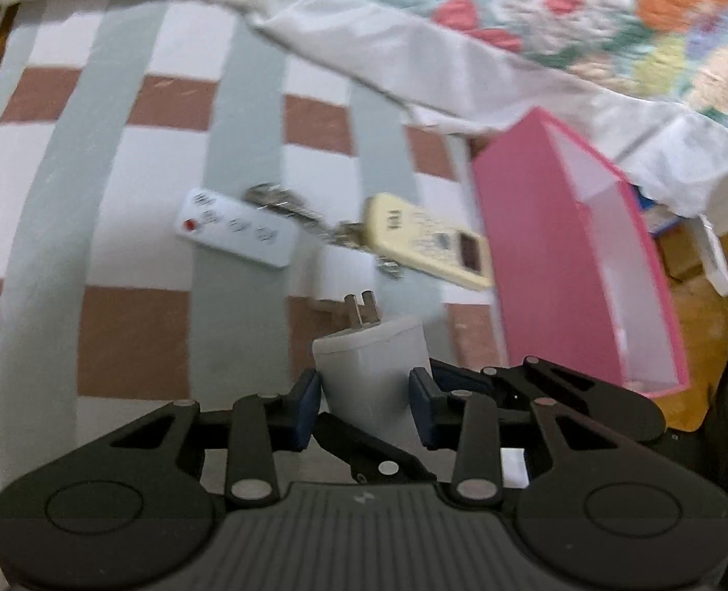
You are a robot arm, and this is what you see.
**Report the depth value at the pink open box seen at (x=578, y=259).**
0.271 meters

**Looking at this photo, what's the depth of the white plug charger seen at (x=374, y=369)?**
0.149 meters

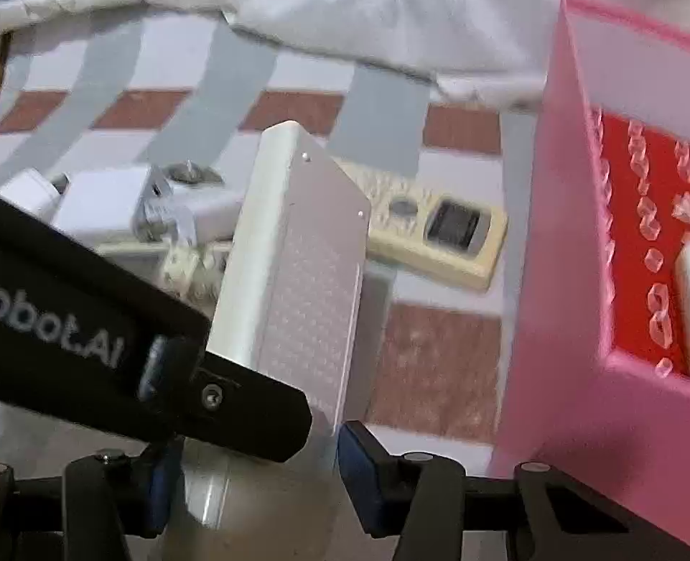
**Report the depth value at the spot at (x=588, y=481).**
0.134 meters

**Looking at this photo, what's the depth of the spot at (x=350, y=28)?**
0.406 meters

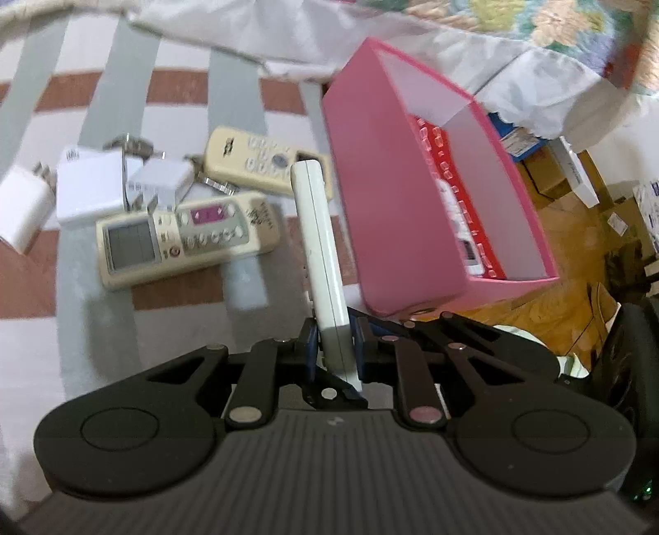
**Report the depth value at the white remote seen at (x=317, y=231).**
0.146 meters

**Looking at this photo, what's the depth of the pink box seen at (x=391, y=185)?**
0.249 meters

